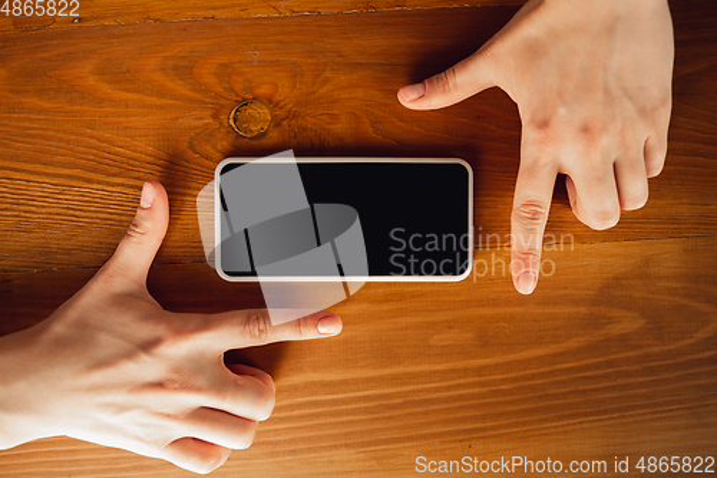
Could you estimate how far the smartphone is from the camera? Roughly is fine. 34 centimetres
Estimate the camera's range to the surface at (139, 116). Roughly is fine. 35 centimetres
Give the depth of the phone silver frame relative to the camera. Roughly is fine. 34 centimetres
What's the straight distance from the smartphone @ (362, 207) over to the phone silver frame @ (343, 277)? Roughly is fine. 4 centimetres
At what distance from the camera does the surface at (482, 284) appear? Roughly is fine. 35 centimetres
